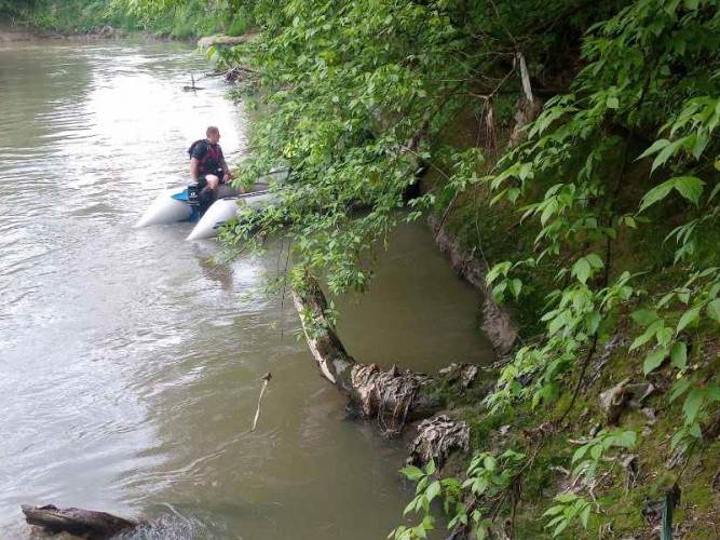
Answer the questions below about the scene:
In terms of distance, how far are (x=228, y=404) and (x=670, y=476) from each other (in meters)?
3.72

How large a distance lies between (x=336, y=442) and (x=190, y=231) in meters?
6.04

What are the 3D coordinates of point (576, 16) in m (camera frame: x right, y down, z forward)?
(1.46, -1.71, 5.37)

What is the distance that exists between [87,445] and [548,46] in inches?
183

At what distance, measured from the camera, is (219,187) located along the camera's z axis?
11.5 m

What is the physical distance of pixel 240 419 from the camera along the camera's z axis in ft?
20.1

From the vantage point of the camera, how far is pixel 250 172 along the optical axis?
6.15m

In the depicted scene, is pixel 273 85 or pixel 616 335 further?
pixel 273 85

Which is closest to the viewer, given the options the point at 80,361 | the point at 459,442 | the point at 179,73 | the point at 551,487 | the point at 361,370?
the point at 551,487

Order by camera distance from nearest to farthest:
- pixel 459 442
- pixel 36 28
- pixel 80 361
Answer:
pixel 459 442, pixel 80 361, pixel 36 28

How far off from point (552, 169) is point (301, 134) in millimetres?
2140

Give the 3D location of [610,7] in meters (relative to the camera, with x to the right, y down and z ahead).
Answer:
(1.57, -1.65, 4.99)

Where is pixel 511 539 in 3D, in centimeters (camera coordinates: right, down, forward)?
(69, 123, 364)

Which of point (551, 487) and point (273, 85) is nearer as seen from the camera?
point (551, 487)

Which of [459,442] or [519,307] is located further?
[519,307]

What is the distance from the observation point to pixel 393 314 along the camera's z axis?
25.2ft

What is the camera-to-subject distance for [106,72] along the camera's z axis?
2920 centimetres

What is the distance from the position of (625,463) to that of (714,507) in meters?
0.58

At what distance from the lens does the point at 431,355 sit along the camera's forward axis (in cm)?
680

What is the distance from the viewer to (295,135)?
229 inches

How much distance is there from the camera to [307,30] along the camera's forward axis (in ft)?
18.6

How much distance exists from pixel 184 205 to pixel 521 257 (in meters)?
6.12

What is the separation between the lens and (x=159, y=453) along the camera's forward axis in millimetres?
5809
